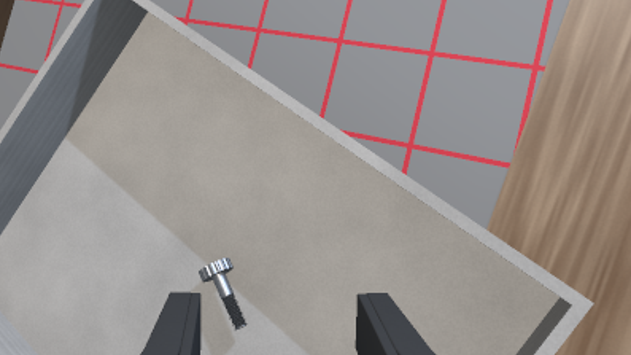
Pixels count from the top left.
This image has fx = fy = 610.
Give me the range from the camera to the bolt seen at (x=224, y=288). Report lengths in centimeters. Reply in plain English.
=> The distance from the camera to the bolt seen at (x=224, y=288) is 21.3 cm.
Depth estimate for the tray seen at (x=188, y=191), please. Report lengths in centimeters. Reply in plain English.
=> The tray seen at (x=188, y=191) appears at a camera distance of 22.9 cm.
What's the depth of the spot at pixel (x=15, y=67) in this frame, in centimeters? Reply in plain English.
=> From where the picture was taken, the spot at pixel (x=15, y=67) is about 26.4 cm away.
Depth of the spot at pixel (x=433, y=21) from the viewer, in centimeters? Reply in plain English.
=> In this image, the depth of the spot at pixel (x=433, y=21) is roughly 21.6 cm.
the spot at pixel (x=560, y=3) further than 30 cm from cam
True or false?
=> false
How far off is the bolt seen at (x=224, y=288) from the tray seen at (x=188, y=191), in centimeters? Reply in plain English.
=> The Euclidean distance from the tray seen at (x=188, y=191) to the bolt seen at (x=224, y=288) measures 4.1 cm.
